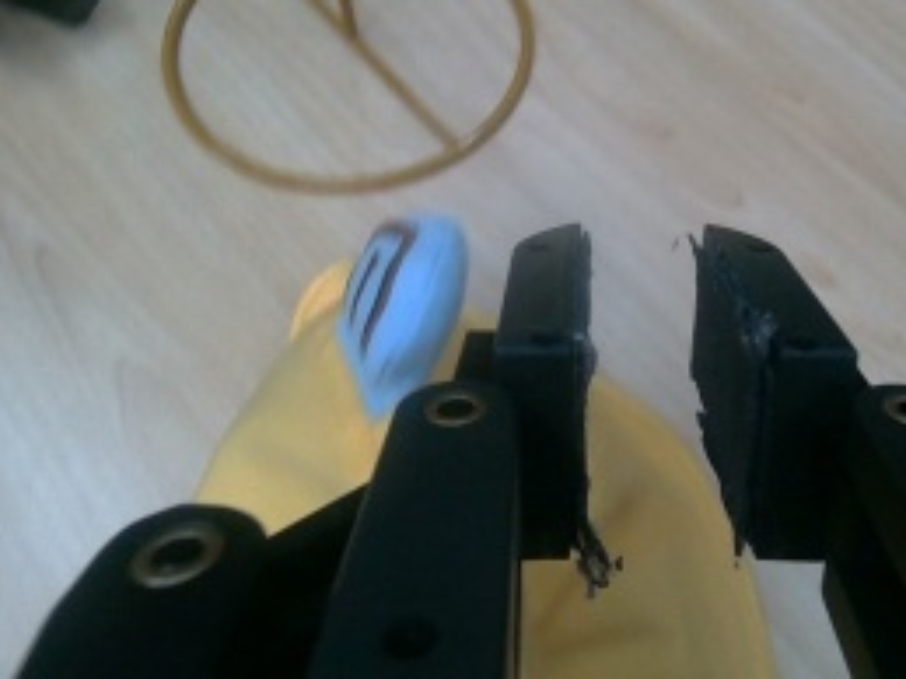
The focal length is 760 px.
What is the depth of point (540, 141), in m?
0.326
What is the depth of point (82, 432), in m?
0.258
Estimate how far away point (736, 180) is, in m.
0.325
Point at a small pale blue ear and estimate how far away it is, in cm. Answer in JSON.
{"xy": [404, 288], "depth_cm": 14.5}
